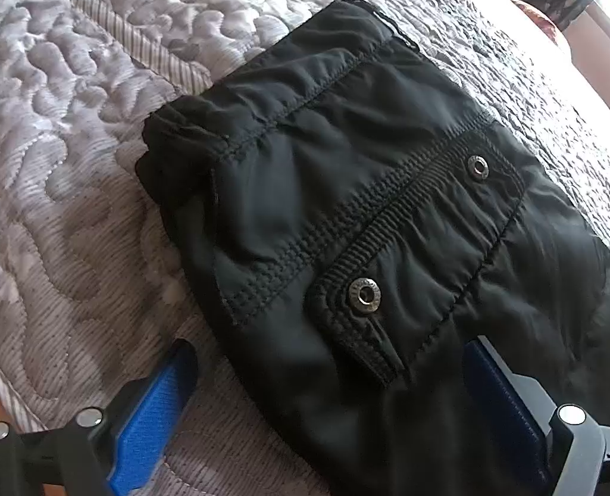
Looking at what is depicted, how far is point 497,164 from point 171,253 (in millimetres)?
144

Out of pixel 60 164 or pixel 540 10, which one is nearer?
pixel 60 164

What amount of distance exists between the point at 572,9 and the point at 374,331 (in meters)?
3.245

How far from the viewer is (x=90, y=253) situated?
0.376ft

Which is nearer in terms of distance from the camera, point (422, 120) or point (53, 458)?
point (53, 458)

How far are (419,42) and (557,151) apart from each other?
0.198 metres

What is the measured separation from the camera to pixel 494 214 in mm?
138

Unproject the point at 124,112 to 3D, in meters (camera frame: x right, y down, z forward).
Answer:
(-0.083, -0.061, 0.144)

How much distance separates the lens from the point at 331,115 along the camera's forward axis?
13.1 centimetres

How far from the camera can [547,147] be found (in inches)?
11.99

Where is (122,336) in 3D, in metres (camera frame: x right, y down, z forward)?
(-0.063, 0.030, 0.111)

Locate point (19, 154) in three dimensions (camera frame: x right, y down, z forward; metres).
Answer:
(-0.119, -0.037, 0.113)

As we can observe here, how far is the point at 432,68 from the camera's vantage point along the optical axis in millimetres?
159

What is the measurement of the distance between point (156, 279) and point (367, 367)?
3.11 inches

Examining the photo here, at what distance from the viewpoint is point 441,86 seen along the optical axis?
0.512ft

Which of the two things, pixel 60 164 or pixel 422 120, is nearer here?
pixel 60 164

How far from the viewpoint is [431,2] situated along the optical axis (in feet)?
1.196

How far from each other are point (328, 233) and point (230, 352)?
49mm

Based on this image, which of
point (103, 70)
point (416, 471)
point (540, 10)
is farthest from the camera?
point (540, 10)

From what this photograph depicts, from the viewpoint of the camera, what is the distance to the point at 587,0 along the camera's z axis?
1663 millimetres

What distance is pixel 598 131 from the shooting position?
557mm

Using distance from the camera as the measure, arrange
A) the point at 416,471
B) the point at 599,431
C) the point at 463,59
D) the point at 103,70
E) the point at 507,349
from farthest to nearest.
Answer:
the point at 463,59 → the point at 103,70 → the point at 507,349 → the point at 416,471 → the point at 599,431

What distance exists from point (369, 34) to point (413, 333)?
0.445 ft
